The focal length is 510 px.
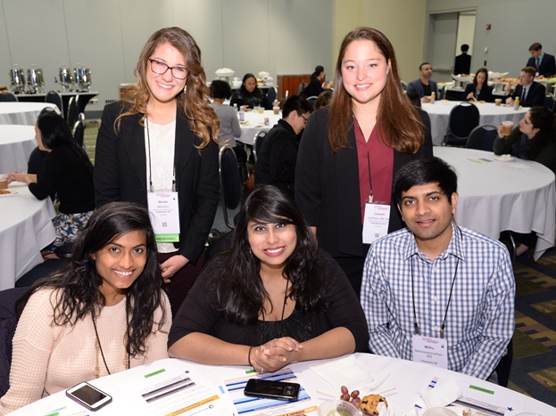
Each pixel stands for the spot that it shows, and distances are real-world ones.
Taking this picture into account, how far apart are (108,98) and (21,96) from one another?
2612 mm

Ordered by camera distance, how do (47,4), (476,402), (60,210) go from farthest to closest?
(47,4) > (60,210) > (476,402)

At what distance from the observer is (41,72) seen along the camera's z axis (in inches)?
414

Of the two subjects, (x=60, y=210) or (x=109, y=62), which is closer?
(x=60, y=210)

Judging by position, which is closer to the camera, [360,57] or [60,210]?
[360,57]

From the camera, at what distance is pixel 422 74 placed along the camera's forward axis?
964cm

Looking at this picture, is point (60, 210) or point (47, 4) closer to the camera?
point (60, 210)

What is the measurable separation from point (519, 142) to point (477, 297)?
334 centimetres

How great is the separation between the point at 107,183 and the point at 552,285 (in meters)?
3.38

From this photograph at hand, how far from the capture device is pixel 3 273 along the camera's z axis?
8.67 feet

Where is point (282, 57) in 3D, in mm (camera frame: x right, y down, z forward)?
(124, -4246, 14232)

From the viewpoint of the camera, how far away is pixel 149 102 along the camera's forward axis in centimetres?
214

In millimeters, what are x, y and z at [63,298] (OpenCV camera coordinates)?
(-669, 284, 1565)

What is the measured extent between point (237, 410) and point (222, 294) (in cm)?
45

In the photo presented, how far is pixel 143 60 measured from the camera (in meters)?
2.02

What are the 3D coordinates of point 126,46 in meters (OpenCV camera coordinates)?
(-3.76, -4.00, 12.43)

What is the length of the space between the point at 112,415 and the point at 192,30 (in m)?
13.0

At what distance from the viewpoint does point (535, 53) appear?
420 inches

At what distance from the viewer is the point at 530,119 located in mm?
4290

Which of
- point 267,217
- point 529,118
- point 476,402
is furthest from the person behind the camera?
point 529,118

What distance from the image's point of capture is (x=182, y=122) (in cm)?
215

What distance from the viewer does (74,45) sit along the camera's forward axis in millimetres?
11865

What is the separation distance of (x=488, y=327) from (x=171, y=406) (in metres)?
1.13
